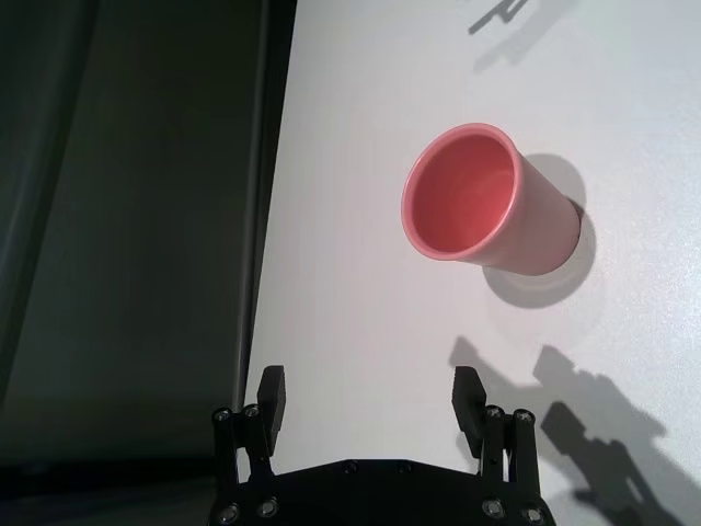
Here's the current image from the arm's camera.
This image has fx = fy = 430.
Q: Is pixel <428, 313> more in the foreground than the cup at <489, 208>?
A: No
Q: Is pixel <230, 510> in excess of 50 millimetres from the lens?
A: Yes
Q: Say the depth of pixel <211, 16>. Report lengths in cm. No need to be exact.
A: ~113 centimetres
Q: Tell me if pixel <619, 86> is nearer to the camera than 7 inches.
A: No
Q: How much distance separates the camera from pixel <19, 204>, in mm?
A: ~562 millimetres
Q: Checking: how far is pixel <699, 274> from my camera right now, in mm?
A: ~190 millimetres
